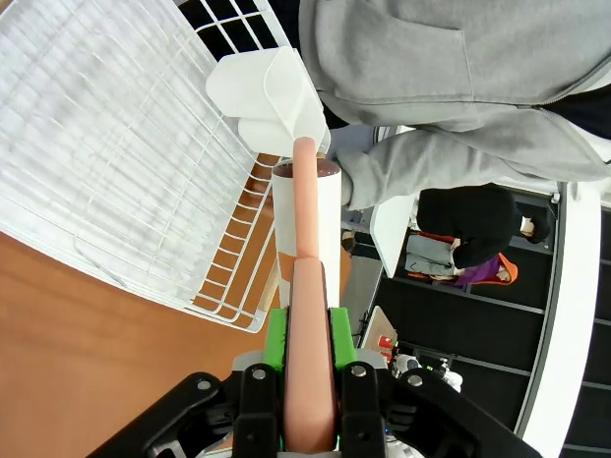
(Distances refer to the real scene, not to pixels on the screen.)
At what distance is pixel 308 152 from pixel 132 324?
37.0cm

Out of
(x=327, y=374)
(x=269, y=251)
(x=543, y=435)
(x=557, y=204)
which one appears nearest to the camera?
(x=327, y=374)

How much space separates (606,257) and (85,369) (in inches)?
232.05

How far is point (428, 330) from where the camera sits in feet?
14.963

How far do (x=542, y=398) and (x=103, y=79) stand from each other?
16.949ft

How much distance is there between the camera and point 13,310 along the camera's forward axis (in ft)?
0.852

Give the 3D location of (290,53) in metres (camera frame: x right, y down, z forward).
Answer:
(-0.017, -0.199, 0.372)

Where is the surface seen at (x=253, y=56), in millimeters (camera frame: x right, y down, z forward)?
(-59, -197, 371)

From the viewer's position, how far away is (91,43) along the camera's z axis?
0.284m

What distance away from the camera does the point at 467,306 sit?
449.8 cm

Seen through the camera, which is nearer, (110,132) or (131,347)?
(110,132)

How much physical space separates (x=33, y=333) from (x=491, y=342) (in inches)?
196.88

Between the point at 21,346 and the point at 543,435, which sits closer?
the point at 21,346

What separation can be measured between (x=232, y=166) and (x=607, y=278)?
5.589 meters

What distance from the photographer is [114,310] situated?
1.256 feet

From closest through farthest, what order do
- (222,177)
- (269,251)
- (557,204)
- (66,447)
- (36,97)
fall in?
(36,97)
(66,447)
(222,177)
(269,251)
(557,204)

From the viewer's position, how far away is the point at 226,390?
0.098 meters

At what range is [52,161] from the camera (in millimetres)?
282

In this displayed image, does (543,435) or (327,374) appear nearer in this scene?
(327,374)

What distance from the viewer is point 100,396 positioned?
0.370 metres

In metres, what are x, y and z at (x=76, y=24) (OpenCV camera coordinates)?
(-0.228, -0.205, 0.260)

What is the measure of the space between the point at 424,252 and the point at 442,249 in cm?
16.9

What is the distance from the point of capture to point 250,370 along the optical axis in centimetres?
10.2
